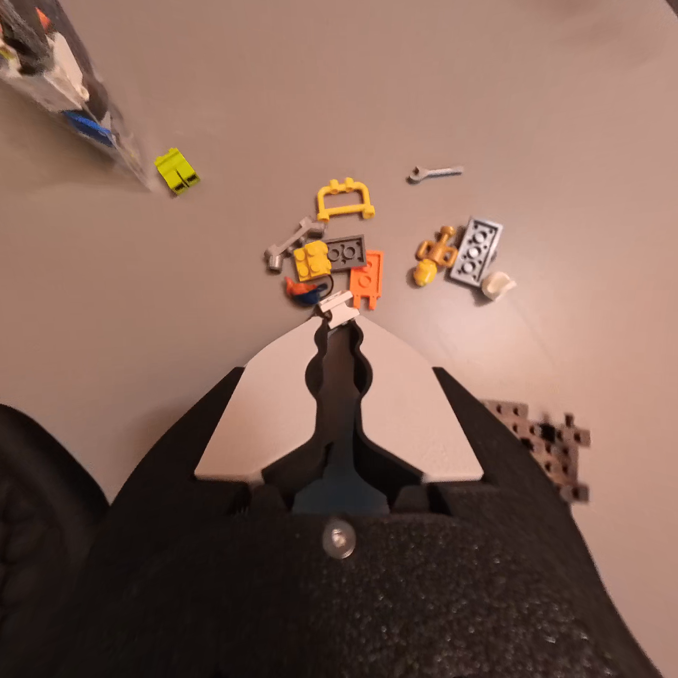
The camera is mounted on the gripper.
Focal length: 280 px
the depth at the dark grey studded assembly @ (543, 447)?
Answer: about 13.1 centimetres
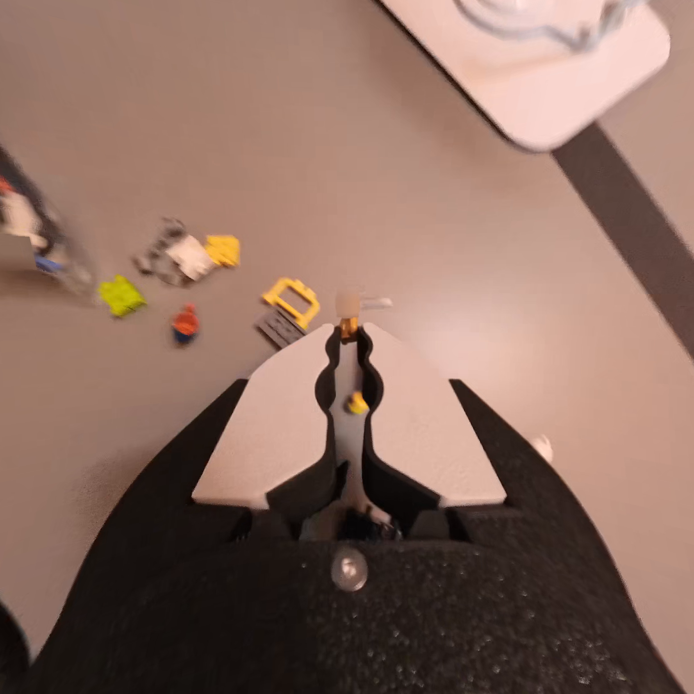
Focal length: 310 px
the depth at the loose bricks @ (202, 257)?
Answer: about 17.8 centimetres
